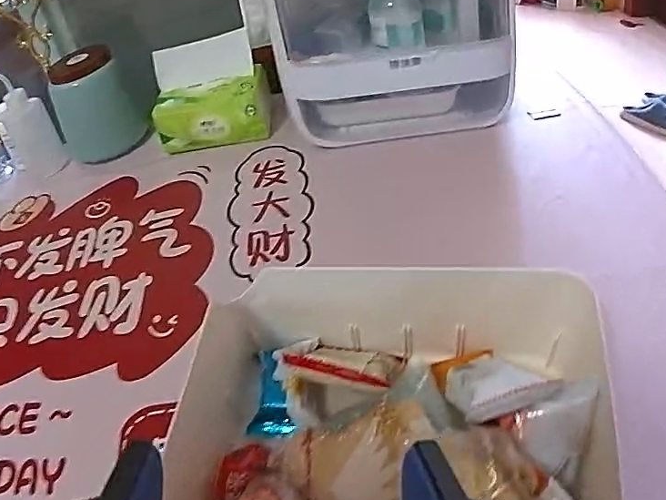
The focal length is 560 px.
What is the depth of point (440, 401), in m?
0.334
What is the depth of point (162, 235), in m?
0.554
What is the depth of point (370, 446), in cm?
31.3
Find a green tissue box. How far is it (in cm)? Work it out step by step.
Position in the image: (226, 109)
Opposite edges: (153, 121), (268, 100)
Apparent size = sqrt((268 - 153)^2 + (121 - 100)^2) = 117 px
Actual size ≈ 13.6 cm
Depth = focal length * actual size / apparent size = 560 * 13.6 / 117 = 65.1 cm
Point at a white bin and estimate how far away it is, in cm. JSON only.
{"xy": [539, 319], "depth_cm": 34.2}
